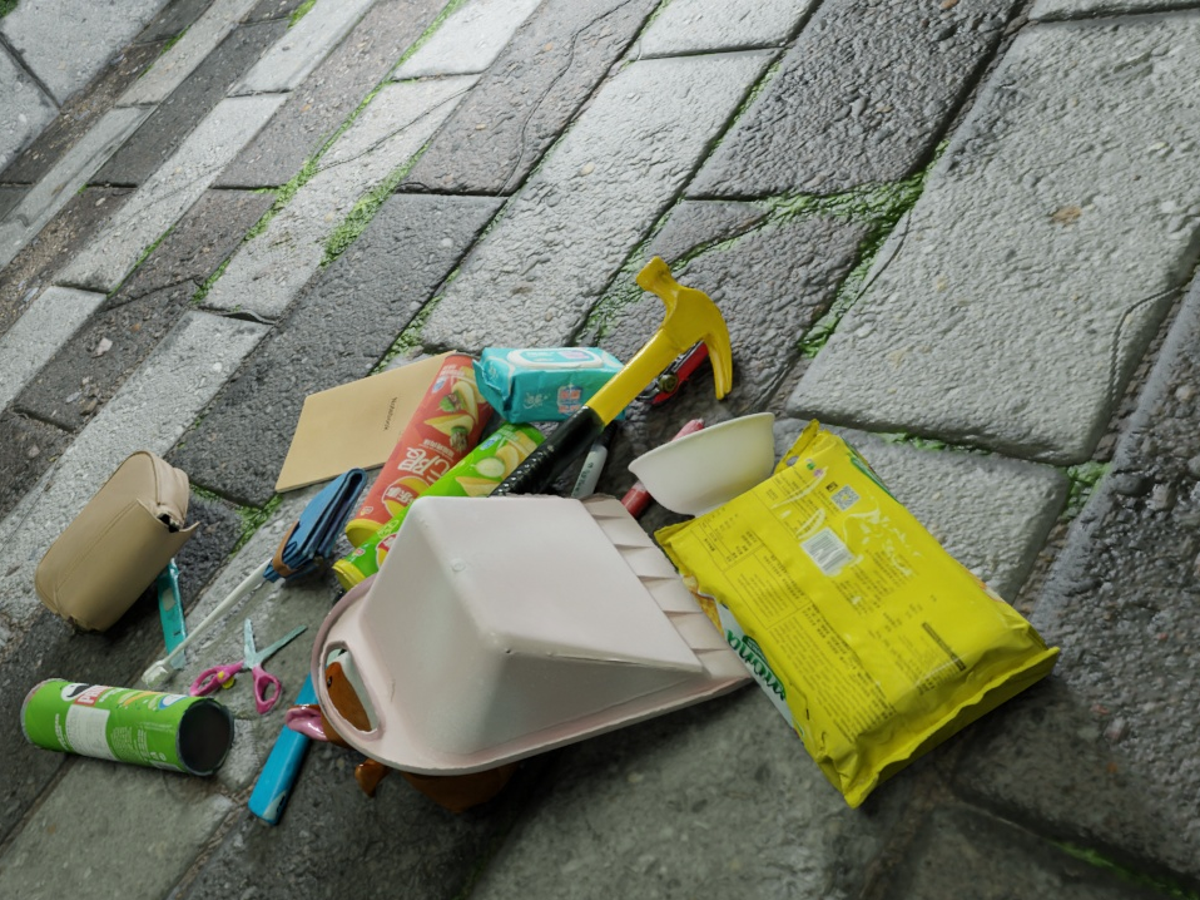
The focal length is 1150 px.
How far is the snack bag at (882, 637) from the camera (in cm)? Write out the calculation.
Opposite edges: (811, 423), (1010, 699)
Actual size across the view ≈ 22.6 cm
Size in pixels = √((1010 − 811)² + (699 − 423)²) = 340 px
Depth = focal length × actual size ÷ size in pixels = 1150 × 22.6 ÷ 340 = 76.4 cm
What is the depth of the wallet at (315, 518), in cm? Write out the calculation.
Opposite edges: (362, 469), (285, 578)
Actual size across the view ≈ 12.9 cm
Size in pixels = √((362 − 285)² + (578 − 469)²) = 133 px
Depth = focal length × actual size ÷ size in pixels = 1150 × 12.9 ÷ 133 = 111.5 cm
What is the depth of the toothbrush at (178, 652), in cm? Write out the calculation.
Opposite edges: (141, 683), (271, 563)
Actual size across the view ≈ 17.8 cm
Size in pixels = √((271 − 141)² + (683 − 563)²) = 177 px
Depth = focal length × actual size ÷ size in pixels = 1150 × 17.8 ÷ 177 = 115.6 cm
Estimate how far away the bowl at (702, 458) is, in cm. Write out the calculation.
Opposite edges: (638, 485), (774, 417)
Actual size across the view ≈ 11.8 cm
Size in pixels = √((774 − 638)² + (485 − 417)²) = 152 px
Depth = focal length × actual size ÷ size in pixels = 1150 × 11.8 ÷ 152 = 89.3 cm
